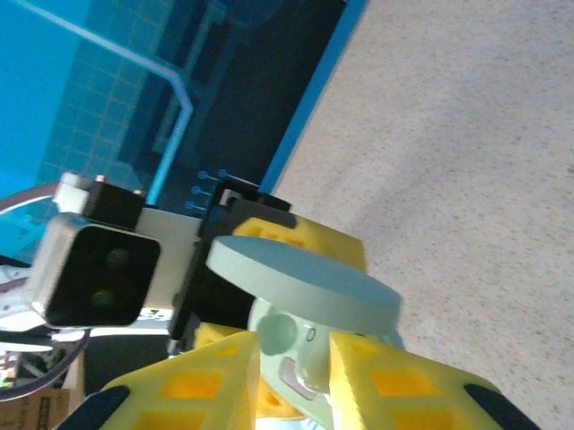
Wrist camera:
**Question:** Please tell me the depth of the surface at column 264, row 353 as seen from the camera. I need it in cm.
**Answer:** The z-distance from the camera to the surface at column 264, row 353 is 12.1 centimetres.

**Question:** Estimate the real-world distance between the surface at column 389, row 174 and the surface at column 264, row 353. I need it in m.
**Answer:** The 3D distance between the surface at column 389, row 174 and the surface at column 264, row 353 comes to 0.427 metres.

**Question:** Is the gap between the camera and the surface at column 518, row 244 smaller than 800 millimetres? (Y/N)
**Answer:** Y.

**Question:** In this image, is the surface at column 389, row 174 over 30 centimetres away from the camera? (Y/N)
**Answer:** Y.

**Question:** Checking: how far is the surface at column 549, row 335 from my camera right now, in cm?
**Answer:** The z-distance from the camera to the surface at column 549, row 335 is 30.9 centimetres.

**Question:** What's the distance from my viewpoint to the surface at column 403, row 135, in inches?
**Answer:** In camera coordinates, the surface at column 403, row 135 has a depth of 19.8 inches.

